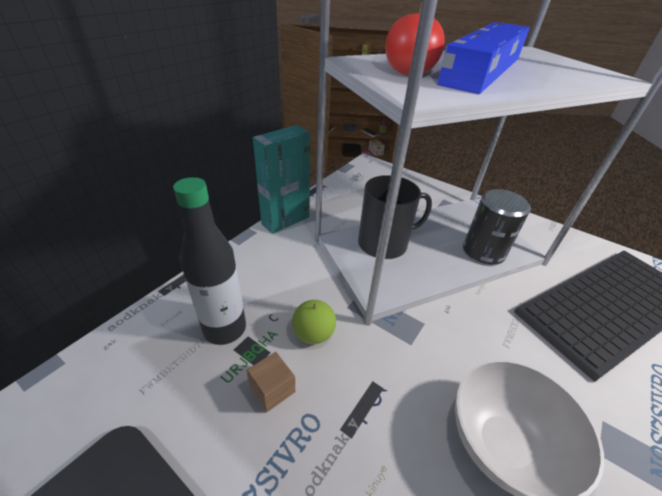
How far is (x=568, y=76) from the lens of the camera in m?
0.439

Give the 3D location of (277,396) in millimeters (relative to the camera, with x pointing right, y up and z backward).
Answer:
(-62, -171, -406)

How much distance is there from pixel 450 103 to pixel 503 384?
0.331 metres

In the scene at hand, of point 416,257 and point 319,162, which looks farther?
point 416,257

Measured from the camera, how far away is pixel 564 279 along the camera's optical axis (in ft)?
1.989

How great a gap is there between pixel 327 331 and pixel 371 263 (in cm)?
17.4

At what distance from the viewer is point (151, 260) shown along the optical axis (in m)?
0.879

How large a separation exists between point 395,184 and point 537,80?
0.761 feet

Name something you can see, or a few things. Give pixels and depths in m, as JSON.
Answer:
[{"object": "block", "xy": [271, 381], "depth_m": 0.399}, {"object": "bowl", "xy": [528, 431], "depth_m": 0.407}, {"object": "bottle", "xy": [208, 266], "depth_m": 0.385}, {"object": "can", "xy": [496, 226], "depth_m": 0.550}]

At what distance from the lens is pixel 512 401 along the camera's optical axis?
1.394 feet

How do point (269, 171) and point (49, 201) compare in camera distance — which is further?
point (49, 201)

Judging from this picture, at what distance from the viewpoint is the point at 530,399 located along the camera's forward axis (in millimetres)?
419

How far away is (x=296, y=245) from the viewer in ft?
2.094

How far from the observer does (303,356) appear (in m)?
0.470

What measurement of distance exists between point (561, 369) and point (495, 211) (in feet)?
0.775

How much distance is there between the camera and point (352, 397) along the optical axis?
0.432 metres

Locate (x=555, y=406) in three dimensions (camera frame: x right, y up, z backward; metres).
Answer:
(0.256, -0.180, -0.402)
